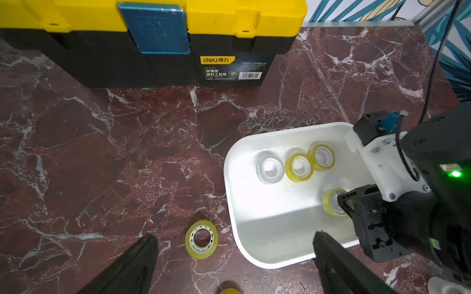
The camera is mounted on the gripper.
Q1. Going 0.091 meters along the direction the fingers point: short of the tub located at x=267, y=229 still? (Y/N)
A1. Y

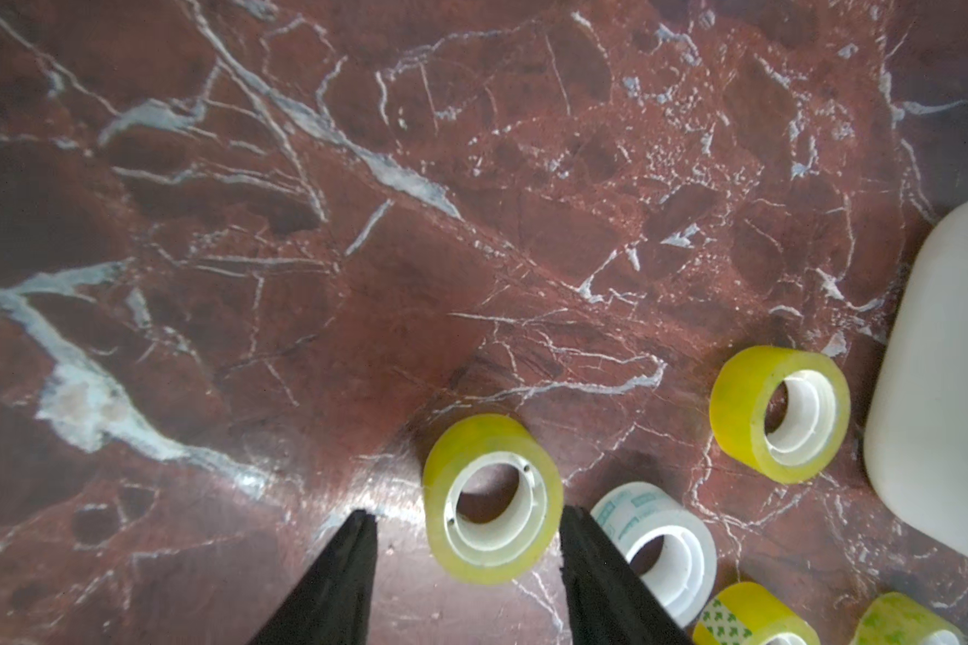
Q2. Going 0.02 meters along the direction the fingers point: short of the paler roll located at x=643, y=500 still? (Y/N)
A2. Y

